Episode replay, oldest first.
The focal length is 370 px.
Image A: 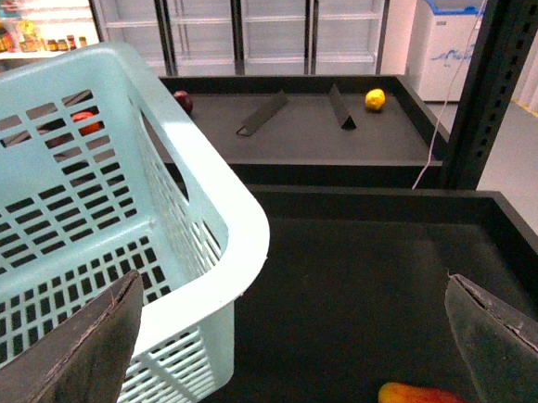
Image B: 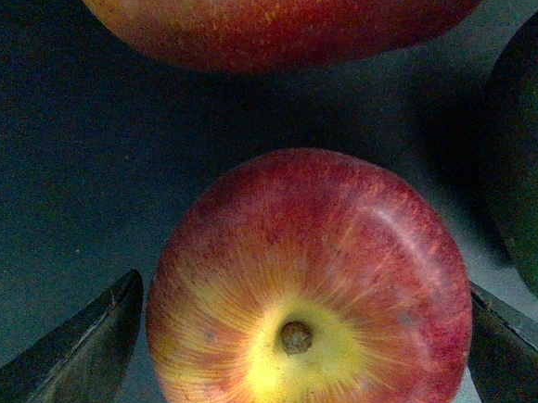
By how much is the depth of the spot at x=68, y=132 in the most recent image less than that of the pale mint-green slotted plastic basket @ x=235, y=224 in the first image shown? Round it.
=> 0.04 m
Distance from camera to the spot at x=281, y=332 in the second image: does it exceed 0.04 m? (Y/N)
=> Y
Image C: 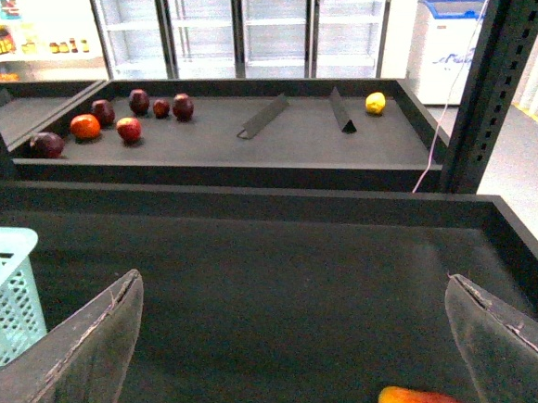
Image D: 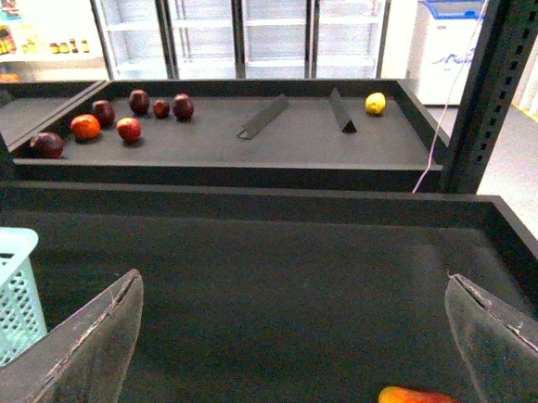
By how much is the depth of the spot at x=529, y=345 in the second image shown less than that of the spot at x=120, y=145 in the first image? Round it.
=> 0.27 m
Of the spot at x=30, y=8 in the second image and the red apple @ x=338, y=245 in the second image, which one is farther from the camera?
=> the spot at x=30, y=8 in the second image
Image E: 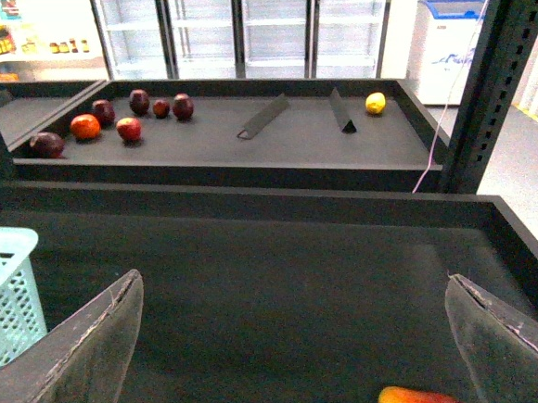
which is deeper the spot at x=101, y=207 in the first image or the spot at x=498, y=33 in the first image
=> the spot at x=498, y=33 in the first image
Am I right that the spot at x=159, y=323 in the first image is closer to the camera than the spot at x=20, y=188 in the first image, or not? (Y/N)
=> Y
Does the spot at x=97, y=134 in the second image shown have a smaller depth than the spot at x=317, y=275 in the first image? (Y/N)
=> Y
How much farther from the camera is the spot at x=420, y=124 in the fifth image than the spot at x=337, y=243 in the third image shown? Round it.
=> 0.42 m
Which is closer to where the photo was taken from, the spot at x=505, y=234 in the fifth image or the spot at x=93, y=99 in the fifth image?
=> the spot at x=505, y=234 in the fifth image
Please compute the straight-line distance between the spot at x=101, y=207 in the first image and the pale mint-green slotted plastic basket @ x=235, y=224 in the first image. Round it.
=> 0.26 m
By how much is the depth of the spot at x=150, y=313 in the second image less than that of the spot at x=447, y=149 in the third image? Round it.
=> 0.72 m
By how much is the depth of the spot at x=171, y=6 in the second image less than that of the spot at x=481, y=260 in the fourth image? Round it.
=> 0.62 m
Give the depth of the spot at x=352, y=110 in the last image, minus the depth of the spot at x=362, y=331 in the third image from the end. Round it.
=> 0.81 m
